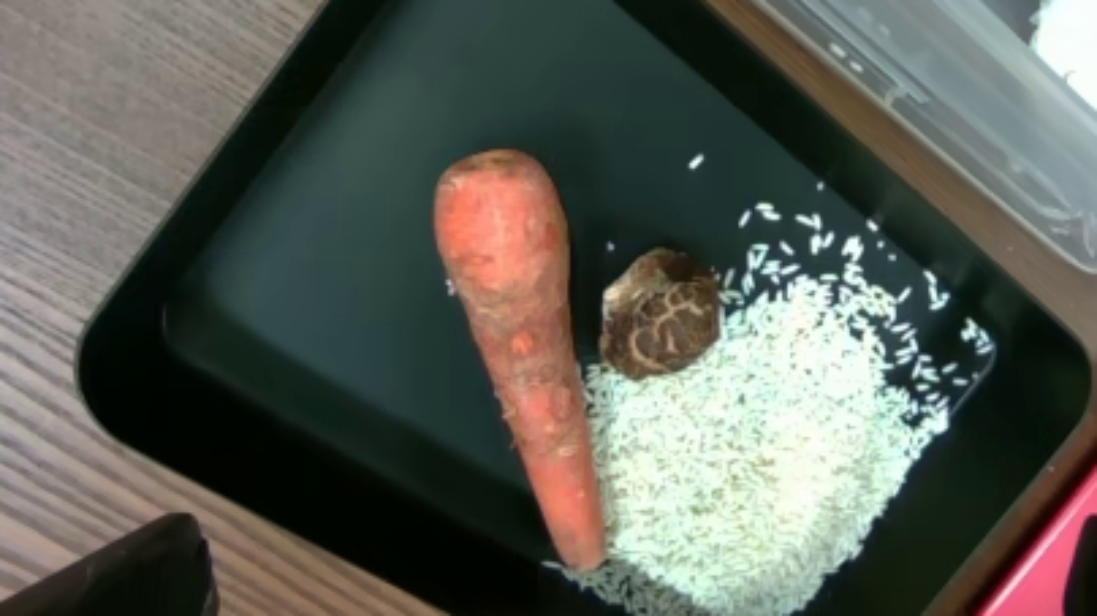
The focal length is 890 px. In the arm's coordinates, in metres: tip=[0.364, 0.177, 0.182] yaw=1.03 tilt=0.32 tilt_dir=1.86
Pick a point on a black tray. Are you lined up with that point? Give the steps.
Black tray: pixel (294, 275)
Where the gripper would land: (524, 249)
Offset right in the picture ≈ -0.067 m
Offset up in the picture ≈ -0.015 m
Picture right, in the arm's axes = (cos(yaw), sin(yaw)) = (cos(1.03), sin(1.03)) = (0.515, 0.857)
Picture up, in the arm's axes = (-sin(yaw), cos(yaw)) = (-0.857, 0.515)
Move = offset right × picture right + offset up × picture up = -0.067 × (0.515, 0.857) + (-0.015) × (-0.857, 0.515) = (-0.022, -0.065) m
New position = tip + move = (0.364, 0.177) + (-0.022, -0.065) = (0.342, 0.112) m
Length of the move = √((-0.022)² + (-0.065)²) = 0.069 m
Lined up (within 0.02 m)? 0.069 ≥ 0.02, so no
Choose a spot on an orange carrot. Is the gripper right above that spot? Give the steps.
Orange carrot: pixel (517, 345)
Where the gripper would land: (524, 249)
Offset right in the picture ≈ -0.002 m
Offset up in the picture ≈ -0.032 m
Picture right, in the arm's axes = (cos(yaw), sin(yaw)) = (cos(1.03), sin(1.03)) = (0.515, 0.857)
Picture up, in the arm's axes = (-sin(yaw), cos(yaw)) = (-0.857, 0.515)
Move = offset right × picture right + offset up × picture up = -0.002 × (0.515, 0.857) + (-0.032) × (-0.857, 0.515) = (0.026, -0.018) m
New position = tip + move = (0.364, 0.177) + (0.026, -0.018) = (0.390, 0.159) m
Length of the move = √(0.026² + (-0.018)²) = 0.032 m
Lined up (within 0.02 m)? 0.032 ≥ 0.02, so no
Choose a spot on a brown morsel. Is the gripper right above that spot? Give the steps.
Brown morsel: pixel (658, 313)
Where the gripper would land: (524, 249)
Offset right in the picture ≈ 0.042 m
Offset up in the picture ≈ -0.026 m
Picture right, in the arm's axes = (cos(yaw), sin(yaw)) = (cos(1.03), sin(1.03)) = (0.515, 0.857)
Picture up, in the arm's axes = (-sin(yaw), cos(yaw)) = (-0.857, 0.515)
Move = offset right × picture right + offset up × picture up = 0.042 × (0.515, 0.857) + (-0.026) × (-0.857, 0.515) = (0.044, 0.023) m
New position = tip + move = (0.364, 0.177) + (0.044, 0.023) = (0.408, 0.200) m
Length of the move = √(0.044² + 0.023²) = 0.050 m
Lined up (within 0.02 m)? 0.050 ≥ 0.02, so no
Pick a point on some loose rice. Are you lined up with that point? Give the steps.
Loose rice: pixel (769, 424)
Where the gripper would land: (524, 249)
Offset right in the picture ≈ 0.088 m
Offset up in the picture ≈ -0.077 m
Picture right, in the arm's axes = (cos(yaw), sin(yaw)) = (cos(1.03), sin(1.03)) = (0.515, 0.857)
Picture up, in the arm's axes = (-sin(yaw), cos(yaw)) = (-0.857, 0.515)
Move = offset right × picture right + offset up × picture up = 0.088 × (0.515, 0.857) + (-0.077) × (-0.857, 0.515) = (0.111, 0.036) m
New position = tip + move = (0.364, 0.177) + (0.111, 0.036) = (0.475, 0.213) m
Length of the move = √(0.111² + 0.036²) = 0.117 m
Lined up (within 0.02 m)? 0.117 ≥ 0.02, so no
